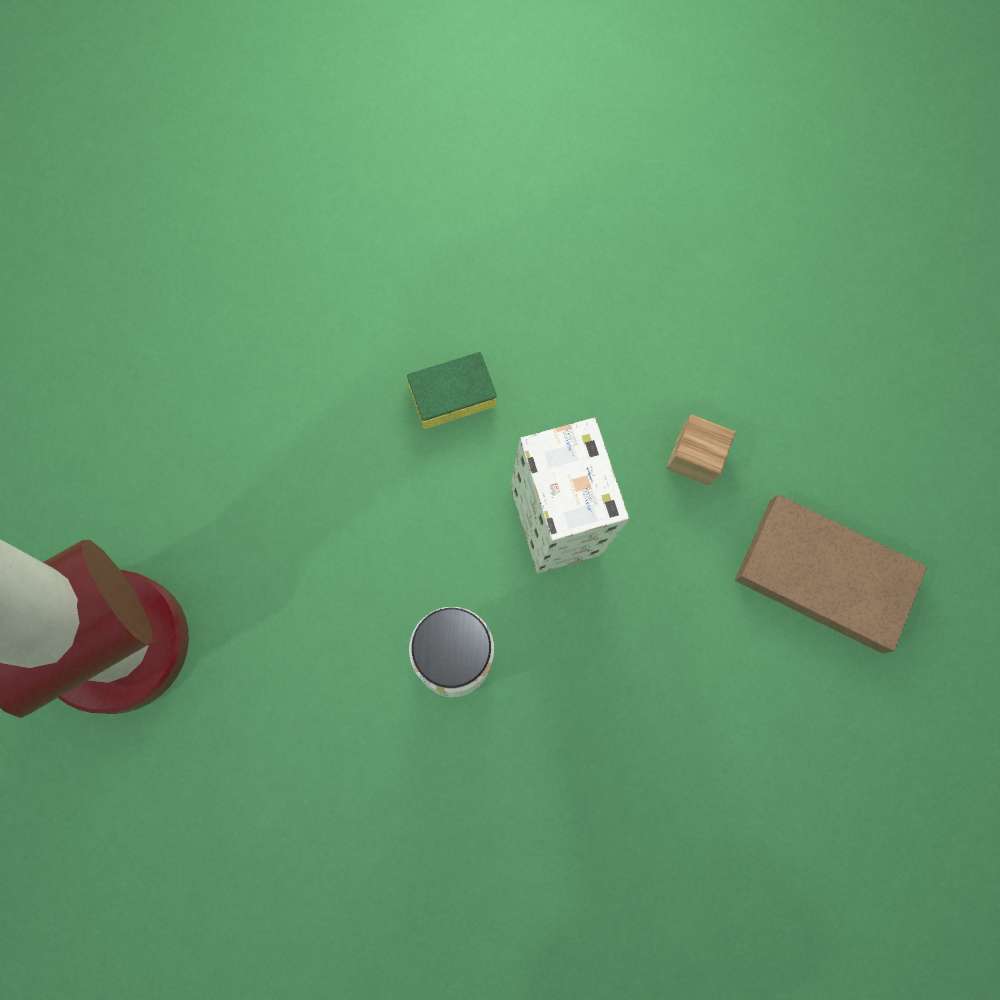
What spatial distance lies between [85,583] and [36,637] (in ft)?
0.215

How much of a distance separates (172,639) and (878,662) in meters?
0.731

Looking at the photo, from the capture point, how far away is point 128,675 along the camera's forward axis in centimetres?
92.1

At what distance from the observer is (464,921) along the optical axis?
2.986 feet

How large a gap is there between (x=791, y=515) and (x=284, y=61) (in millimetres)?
809

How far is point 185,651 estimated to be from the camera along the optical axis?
952 mm

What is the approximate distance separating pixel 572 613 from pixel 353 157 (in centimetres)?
59.7

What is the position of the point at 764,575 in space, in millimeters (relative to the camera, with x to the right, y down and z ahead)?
(277, 79, 973)

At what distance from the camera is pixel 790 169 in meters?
1.126

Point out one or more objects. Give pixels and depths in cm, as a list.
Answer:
- box (567,495): 83.3 cm

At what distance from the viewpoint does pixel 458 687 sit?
824 mm

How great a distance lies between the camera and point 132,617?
2.689ft

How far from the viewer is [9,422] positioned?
101.5cm

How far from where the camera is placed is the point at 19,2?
1.143 meters

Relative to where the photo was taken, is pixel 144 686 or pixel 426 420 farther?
pixel 426 420

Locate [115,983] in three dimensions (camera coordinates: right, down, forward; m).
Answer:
(-0.366, 0.460, 0.886)

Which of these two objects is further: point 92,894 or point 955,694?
point 955,694
